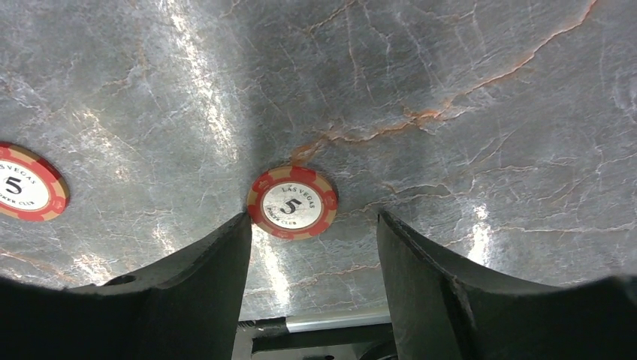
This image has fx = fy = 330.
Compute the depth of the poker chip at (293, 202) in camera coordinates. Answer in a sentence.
In camera coordinates, the poker chip at (293, 202) has a depth of 14.6 cm.
